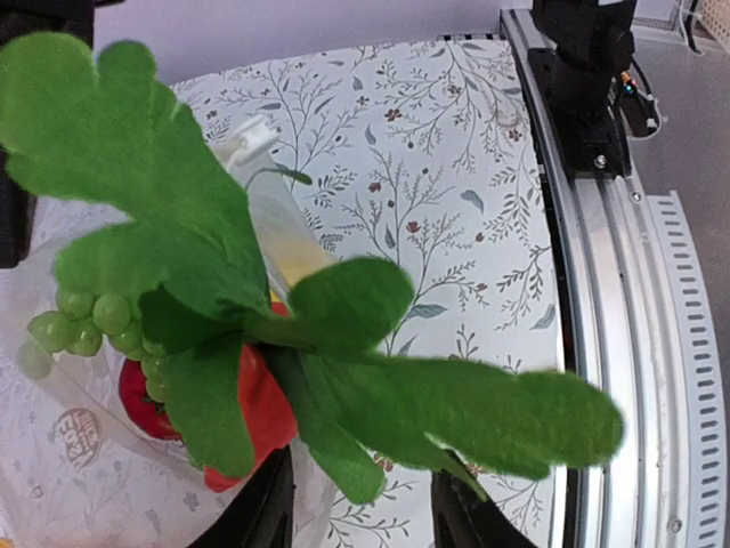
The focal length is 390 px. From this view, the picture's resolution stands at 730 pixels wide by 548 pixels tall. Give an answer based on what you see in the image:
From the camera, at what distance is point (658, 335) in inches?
9.40

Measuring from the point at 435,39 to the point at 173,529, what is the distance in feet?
2.178

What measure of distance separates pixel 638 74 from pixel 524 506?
0.462 m

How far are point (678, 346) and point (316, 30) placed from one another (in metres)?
0.583

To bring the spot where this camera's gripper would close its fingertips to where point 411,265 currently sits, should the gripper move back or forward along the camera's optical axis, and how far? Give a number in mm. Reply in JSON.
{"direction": "forward", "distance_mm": 218}

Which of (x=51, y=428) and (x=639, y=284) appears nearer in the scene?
(x=639, y=284)

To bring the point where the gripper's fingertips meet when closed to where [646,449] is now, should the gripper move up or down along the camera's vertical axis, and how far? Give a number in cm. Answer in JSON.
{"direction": "down", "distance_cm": 7.8}

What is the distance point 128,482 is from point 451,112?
0.483 m

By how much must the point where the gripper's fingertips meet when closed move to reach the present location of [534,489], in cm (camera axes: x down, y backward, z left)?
(9.9, -12.6, -11.8)

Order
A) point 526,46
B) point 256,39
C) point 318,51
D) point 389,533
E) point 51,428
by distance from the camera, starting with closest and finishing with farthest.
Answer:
point 389,533 < point 51,428 < point 526,46 < point 318,51 < point 256,39

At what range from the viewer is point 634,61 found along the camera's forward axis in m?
0.342

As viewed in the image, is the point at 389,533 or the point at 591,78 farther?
the point at 591,78

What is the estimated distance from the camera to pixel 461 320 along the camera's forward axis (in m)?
0.284

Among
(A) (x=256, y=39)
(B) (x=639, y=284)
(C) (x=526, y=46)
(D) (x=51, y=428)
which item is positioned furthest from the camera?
(A) (x=256, y=39)

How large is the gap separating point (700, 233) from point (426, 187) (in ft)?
0.878

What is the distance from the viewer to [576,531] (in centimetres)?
20.1

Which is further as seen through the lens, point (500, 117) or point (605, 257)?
point (500, 117)

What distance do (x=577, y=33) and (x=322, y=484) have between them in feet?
1.310

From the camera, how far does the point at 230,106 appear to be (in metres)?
0.463

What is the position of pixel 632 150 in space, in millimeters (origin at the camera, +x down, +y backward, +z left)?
(-118, -310, -269)

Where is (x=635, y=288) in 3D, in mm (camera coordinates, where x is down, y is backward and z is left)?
(15, -259, -220)

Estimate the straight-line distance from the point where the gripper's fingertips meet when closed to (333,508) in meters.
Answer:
0.192

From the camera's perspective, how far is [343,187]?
0.360m

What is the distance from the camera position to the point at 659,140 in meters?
0.307

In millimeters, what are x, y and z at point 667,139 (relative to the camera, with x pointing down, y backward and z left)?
(-136, -306, -322)

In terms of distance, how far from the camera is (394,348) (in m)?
0.286

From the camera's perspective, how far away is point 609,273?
0.885 feet
